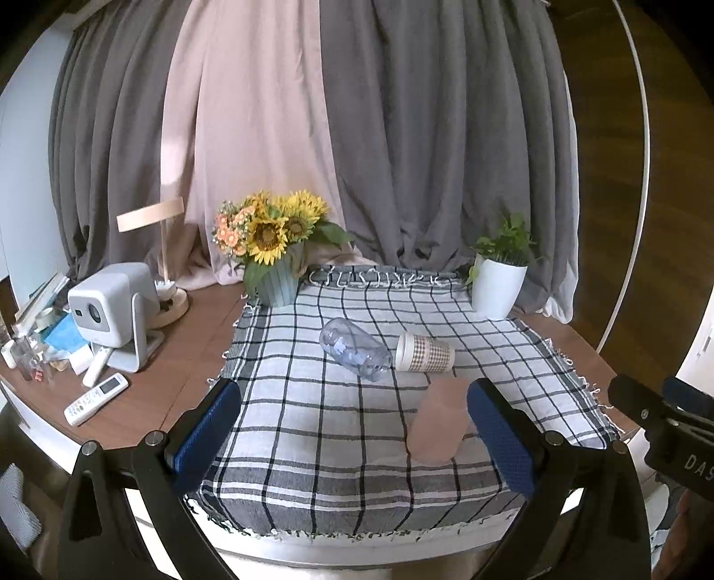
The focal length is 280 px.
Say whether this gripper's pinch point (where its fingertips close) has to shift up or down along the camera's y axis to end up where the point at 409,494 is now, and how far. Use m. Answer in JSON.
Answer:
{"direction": "down", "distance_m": 0.197}

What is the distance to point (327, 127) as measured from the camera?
64.5 cm

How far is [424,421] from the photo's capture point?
29.5 centimetres

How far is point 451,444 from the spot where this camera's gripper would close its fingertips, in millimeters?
244

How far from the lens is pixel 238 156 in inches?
23.07

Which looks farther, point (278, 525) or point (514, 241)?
point (514, 241)

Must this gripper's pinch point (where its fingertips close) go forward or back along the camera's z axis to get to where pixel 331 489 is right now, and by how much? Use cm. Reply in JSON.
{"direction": "forward", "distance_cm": 14.4}

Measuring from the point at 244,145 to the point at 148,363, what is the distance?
0.565 m

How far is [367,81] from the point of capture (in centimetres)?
50.1

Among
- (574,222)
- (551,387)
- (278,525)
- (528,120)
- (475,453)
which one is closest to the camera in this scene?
(278,525)

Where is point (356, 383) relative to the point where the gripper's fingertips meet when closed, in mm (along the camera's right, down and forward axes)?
(4, 100, 315)

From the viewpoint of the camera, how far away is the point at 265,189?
652 millimetres

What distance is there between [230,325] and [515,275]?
0.689 meters

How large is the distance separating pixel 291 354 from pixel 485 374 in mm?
370

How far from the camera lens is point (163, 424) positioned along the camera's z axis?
0.324 meters

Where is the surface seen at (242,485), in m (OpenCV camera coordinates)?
(-0.139, 0.227, 0.264)

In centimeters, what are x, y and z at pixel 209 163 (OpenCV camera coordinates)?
(-37.7, -36.3, 57.8)

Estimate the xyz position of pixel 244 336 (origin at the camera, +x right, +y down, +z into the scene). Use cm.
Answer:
(-23.2, 7.1, 54.4)

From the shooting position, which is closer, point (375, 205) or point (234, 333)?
point (234, 333)

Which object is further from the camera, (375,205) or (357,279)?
(357,279)

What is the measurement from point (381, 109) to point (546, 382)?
0.713m

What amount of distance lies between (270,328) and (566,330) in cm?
79.4

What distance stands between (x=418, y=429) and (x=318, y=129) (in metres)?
0.727

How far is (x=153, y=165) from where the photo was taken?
58.0cm

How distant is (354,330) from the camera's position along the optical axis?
1.543ft

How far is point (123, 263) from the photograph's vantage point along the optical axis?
416 millimetres

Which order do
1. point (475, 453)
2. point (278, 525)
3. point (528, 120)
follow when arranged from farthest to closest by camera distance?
point (528, 120) > point (475, 453) > point (278, 525)
